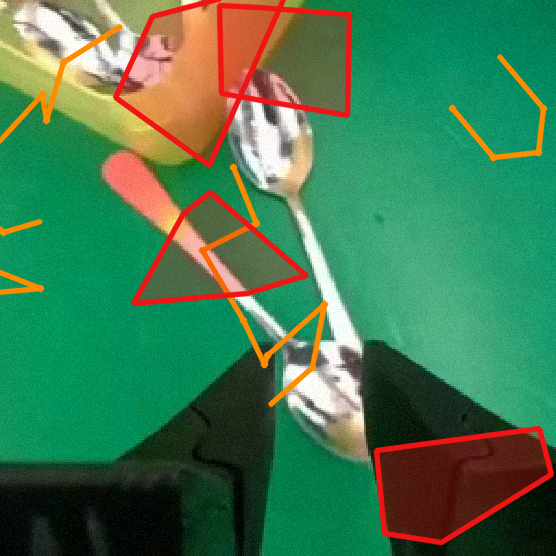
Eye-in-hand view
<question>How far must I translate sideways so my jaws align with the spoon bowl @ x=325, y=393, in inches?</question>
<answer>0.5 inches to the right.</answer>
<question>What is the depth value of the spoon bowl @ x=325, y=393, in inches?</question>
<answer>7.1 inches.</answer>
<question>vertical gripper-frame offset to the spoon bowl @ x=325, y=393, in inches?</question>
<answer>1.8 inches down.</answer>
